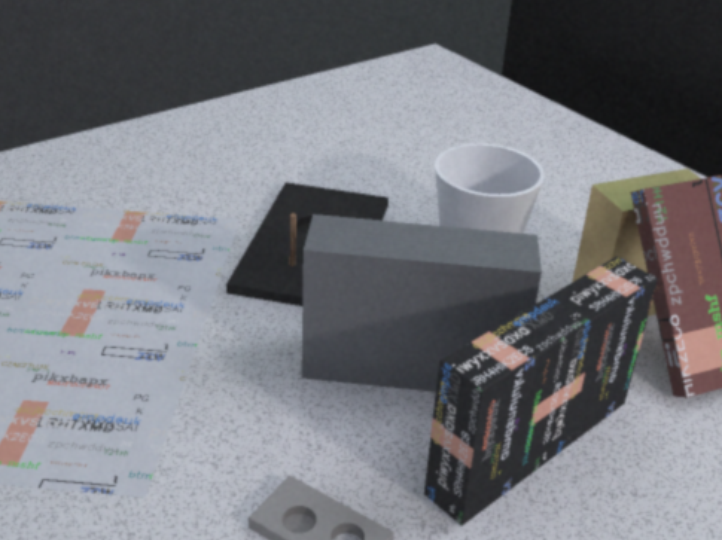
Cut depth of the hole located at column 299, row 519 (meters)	0.006
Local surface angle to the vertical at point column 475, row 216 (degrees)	9
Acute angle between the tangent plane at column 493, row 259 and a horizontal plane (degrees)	1
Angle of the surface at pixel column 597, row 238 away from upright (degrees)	0
